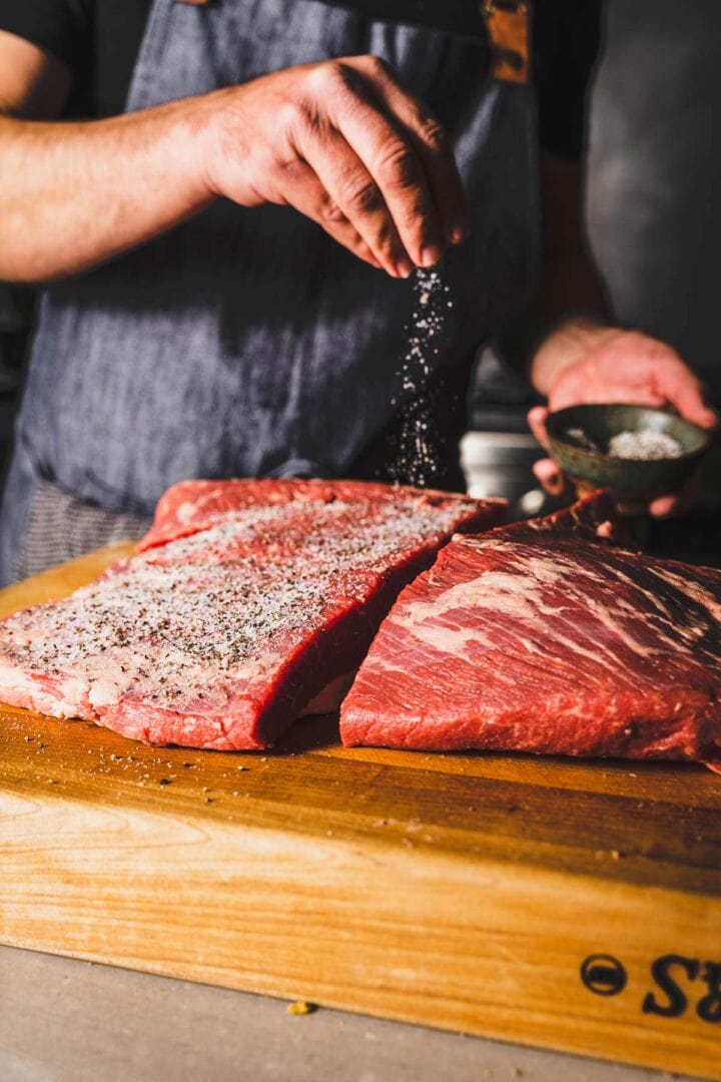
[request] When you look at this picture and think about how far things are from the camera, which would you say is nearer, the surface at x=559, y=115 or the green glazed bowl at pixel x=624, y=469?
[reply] the green glazed bowl at pixel x=624, y=469
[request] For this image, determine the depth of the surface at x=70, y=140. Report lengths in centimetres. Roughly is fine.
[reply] 95 centimetres
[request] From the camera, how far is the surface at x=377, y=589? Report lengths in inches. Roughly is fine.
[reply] 33 inches
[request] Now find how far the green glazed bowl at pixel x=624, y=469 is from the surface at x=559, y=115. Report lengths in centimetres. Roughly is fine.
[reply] 39 centimetres
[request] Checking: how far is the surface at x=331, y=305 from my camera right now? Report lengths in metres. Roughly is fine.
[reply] 1.06 metres
